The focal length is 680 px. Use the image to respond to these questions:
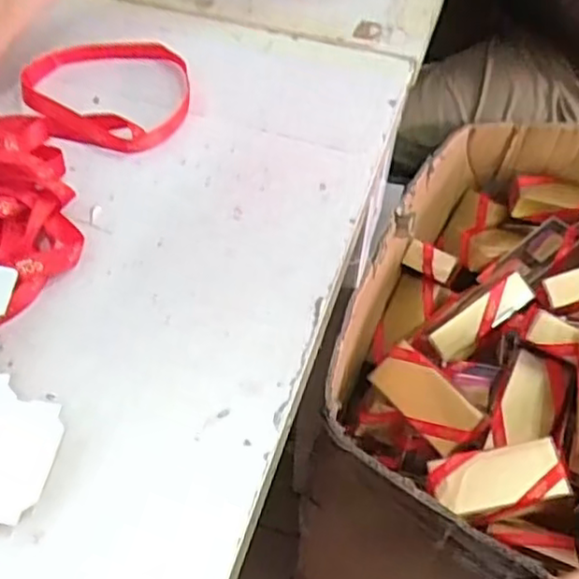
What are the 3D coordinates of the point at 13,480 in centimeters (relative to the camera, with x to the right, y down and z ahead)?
(-11.5, 7.9, 28.4)

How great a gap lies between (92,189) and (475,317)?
1.372 feet

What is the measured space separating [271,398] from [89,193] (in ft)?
0.579

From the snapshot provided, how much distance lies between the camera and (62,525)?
0.282 meters

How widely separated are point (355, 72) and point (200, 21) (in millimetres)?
134

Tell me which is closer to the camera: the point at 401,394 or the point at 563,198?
the point at 401,394

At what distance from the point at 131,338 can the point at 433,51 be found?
766 millimetres

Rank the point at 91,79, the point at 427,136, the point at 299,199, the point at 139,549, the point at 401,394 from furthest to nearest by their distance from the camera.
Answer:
the point at 427,136 > the point at 401,394 > the point at 91,79 > the point at 299,199 > the point at 139,549

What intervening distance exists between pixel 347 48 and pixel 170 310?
0.888ft

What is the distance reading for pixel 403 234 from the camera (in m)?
0.725

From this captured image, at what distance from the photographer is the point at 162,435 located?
0.307 metres

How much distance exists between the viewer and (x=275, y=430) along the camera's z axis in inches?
12.37

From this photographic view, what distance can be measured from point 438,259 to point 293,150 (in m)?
0.392

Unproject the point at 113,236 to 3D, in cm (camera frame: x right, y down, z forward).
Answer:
(-10.0, -3.0, 38.8)

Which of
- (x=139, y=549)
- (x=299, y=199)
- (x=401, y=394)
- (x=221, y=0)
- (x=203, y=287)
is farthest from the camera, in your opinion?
(x=401, y=394)

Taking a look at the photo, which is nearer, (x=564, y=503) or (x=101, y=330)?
(x=101, y=330)

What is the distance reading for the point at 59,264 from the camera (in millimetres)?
366

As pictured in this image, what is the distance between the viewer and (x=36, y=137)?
1.377 ft

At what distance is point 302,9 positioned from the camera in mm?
538

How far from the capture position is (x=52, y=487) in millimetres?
291

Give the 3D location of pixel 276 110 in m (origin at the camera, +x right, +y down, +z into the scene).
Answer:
(-0.009, -0.119, 0.451)

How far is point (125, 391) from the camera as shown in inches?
12.61

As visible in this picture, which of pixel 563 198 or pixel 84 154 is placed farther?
pixel 563 198
